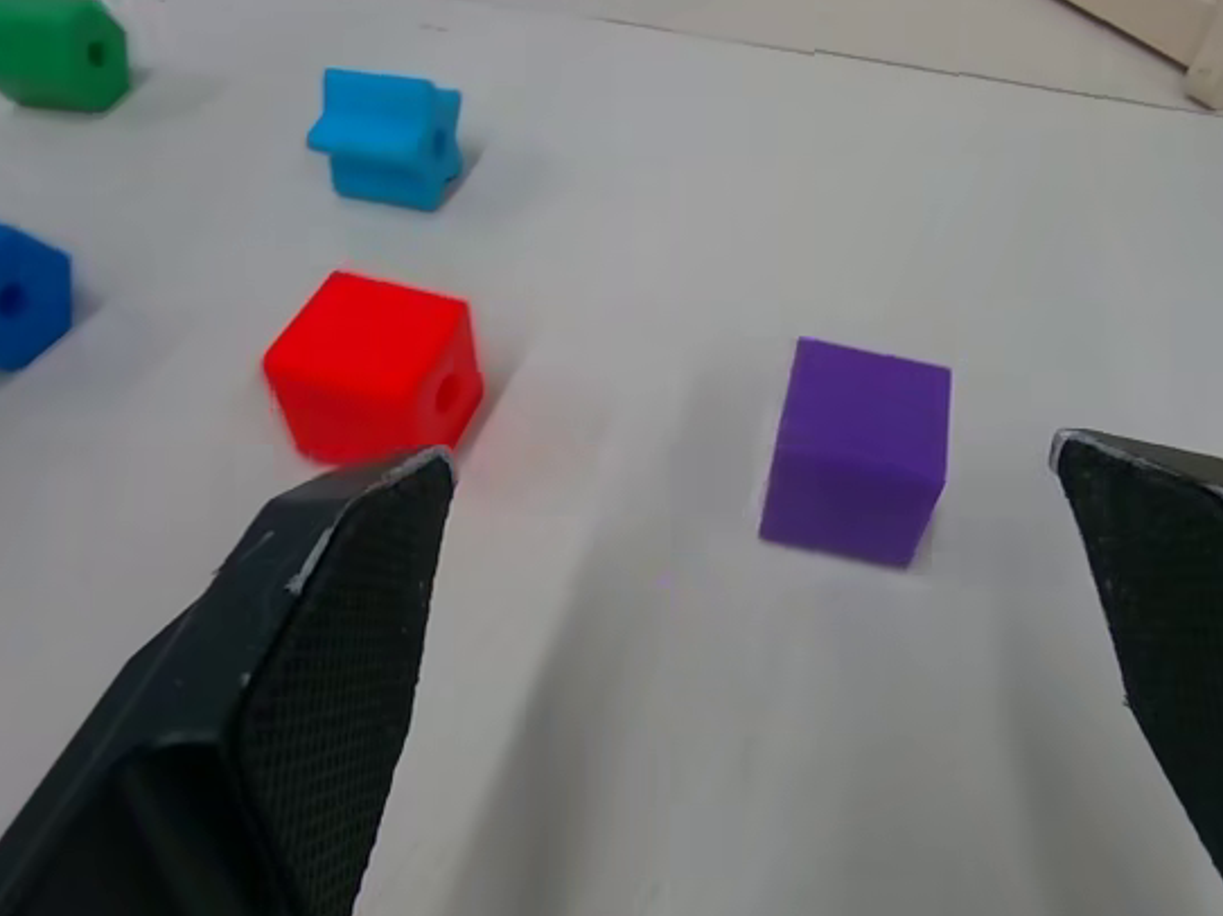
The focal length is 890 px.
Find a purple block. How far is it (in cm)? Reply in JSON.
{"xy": [856, 450], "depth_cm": 14.6}
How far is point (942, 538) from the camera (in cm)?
16.7
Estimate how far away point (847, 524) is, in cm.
15.5
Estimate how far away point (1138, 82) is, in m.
0.296
